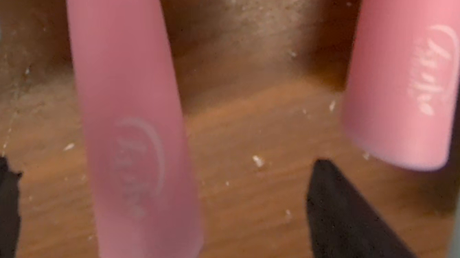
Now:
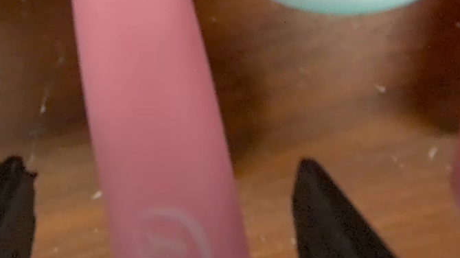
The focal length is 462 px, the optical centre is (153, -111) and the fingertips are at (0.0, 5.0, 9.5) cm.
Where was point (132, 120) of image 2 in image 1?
[108, 53]
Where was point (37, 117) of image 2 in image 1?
[21, 77]
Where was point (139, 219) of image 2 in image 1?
[112, 127]
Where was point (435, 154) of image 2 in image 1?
[334, 107]
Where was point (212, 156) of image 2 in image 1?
[166, 84]
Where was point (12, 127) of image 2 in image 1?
out of view
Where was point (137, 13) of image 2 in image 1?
out of view
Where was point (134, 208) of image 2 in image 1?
[109, 120]
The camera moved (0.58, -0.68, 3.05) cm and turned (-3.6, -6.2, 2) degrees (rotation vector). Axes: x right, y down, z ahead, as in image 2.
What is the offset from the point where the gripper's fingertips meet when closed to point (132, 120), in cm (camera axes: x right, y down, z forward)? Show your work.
Match in image 1: (108, 53)
Lens distortion: small
With the camera's turn undone = (108, 53) rotated by (3.6, 6.2, -2) degrees = (164, 21)
Shift in y = 21 - 120 = -99 px
Pixels from centre = 21 - (-111) = 132 px
Depth = (focal length · move down - pixels from centre · move ahead) / shift = (462 · (-0.68) - 132 · 3.05) / (-99) = (-314.16 - 402.6) / (-99) = -716.76 / (-99) = 7.2 cm
Right of the camera ≈ -0.3 cm
Down from the camera ≈ 3.4 cm
From the fingertips = (right, down, depth) - fingertips = (-0.3, 3.4, 7.2) - (0.0, 5.0, 9.5) = (-0.3, -1.6, -2.3) cm
Between the fingers? no
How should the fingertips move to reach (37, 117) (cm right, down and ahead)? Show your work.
Match in image 1: (21, 77)
Lens distortion: small
With the camera's turn undone = (21, 77) rotated by (3.6, 6.2, -2) degrees = (82, 43)
Shift in y = 43 - 117 = -74 px
Pixels from centre = 43 - (-111) = 154 px
Depth = (focal length · move down - pixels from centre · move ahead) / shift = (462 · (-0.68) - 154 · 3.05) / (-74) = (-314.16 - 469.7) / (-74) = -783.86 / (-74) = 10.6 cm
Right of the camera ≈ -2.7 cm
Down from the camera ≈ 4.9 cm
From the fingertips = (right, down, depth) - fingertips = (-2.7, 4.9, 10.6) - (0.0, 5.0, 9.5) = (-2.7, -0.1, 1.1) cm
Between the fingers? maybe
